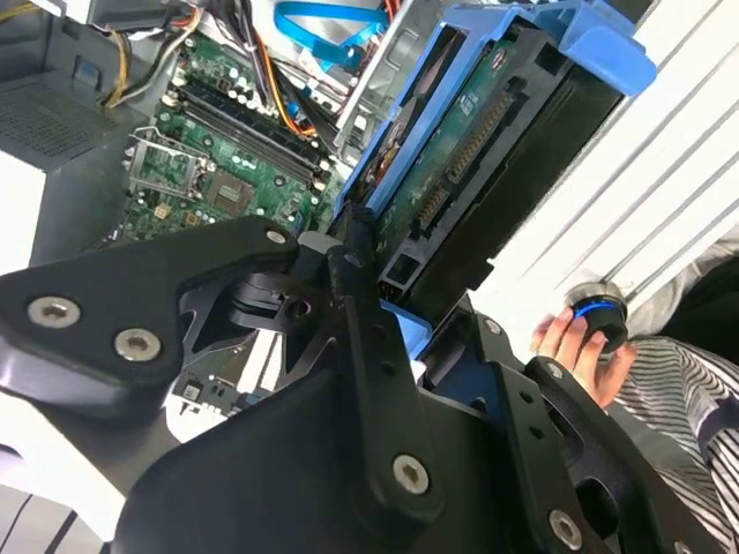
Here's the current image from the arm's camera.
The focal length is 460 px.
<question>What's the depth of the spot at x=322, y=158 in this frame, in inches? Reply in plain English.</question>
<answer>16.4in from the camera.</answer>
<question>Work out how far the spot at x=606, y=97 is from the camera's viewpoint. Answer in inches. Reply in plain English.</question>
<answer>Roughly 3.9in from the viewpoint.</answer>
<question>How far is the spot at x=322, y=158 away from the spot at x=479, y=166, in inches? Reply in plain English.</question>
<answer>Roughly 12.7in.</answer>
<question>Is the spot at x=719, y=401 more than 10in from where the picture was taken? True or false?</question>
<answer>True.</answer>
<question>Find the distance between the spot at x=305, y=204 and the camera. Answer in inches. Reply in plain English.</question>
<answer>Approximately 18.0in.</answer>
